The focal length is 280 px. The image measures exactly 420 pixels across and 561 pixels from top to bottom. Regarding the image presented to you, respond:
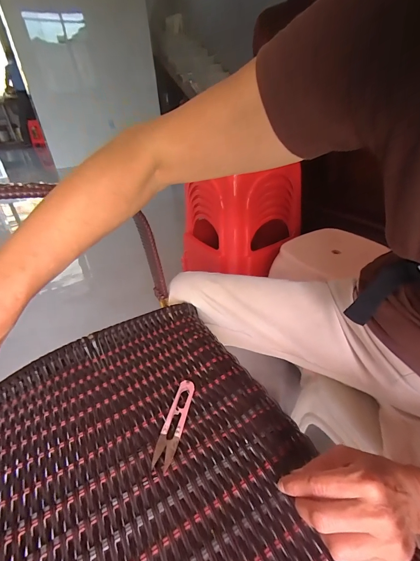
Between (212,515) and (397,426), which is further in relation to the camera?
(397,426)

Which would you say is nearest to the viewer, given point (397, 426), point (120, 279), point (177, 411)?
point (177, 411)

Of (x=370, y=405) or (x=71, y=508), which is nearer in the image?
(x=71, y=508)

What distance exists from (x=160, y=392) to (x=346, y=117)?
0.345 metres

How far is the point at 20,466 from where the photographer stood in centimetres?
29.4

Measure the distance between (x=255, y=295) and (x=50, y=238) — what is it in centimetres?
34.8

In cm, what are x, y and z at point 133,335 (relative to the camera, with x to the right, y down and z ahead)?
(-12.1, 8.7, 44.6)

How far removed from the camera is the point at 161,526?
247 mm

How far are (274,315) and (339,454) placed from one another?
243 millimetres

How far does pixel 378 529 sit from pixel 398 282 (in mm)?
249

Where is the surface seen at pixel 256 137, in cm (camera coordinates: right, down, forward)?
(3.7, -11.3, 22.2)

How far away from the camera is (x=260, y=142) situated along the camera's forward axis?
0.740 feet

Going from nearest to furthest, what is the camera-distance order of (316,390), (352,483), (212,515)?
(352,483) → (212,515) → (316,390)

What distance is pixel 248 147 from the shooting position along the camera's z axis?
0.751ft

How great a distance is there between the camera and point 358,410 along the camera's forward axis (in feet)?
1.538

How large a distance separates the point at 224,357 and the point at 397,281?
0.795ft

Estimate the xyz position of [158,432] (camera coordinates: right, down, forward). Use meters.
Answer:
(-0.058, 0.171, 0.317)

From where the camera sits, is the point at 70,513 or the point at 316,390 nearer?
the point at 70,513

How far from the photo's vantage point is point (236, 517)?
0.817 ft

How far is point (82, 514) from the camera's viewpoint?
10.14 inches

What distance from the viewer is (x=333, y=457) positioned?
0.263 meters

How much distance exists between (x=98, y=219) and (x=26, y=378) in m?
0.274

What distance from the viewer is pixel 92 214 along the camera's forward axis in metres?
0.242
